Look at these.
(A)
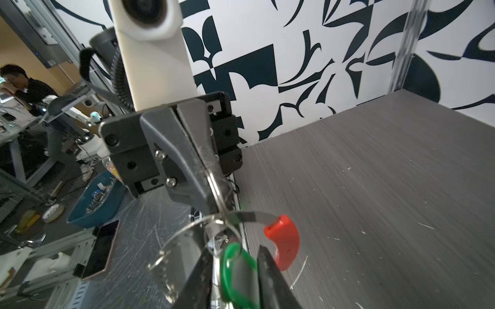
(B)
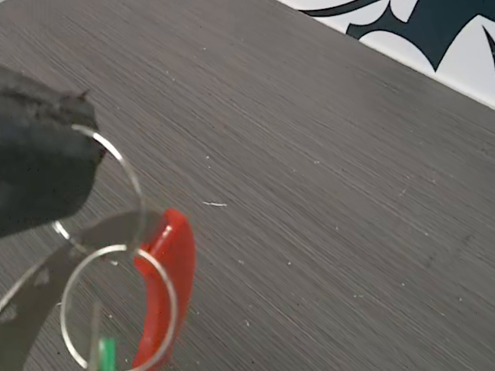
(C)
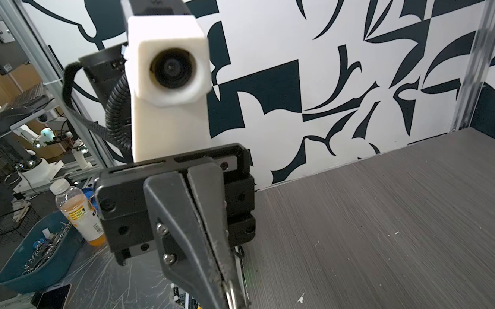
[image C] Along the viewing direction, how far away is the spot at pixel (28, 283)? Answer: ~55.4 centimetres.
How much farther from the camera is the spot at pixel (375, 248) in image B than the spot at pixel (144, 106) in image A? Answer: 40.0 centimetres.
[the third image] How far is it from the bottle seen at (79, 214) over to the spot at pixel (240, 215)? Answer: ~62.4 centimetres.
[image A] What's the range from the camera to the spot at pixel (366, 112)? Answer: ~63.8 centimetres.
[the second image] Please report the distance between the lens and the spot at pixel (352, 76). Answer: ~69.0 centimetres.
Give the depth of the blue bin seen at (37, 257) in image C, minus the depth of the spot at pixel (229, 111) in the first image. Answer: 50.4 centimetres.
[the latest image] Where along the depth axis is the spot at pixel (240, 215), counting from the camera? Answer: ~18.8 centimetres.
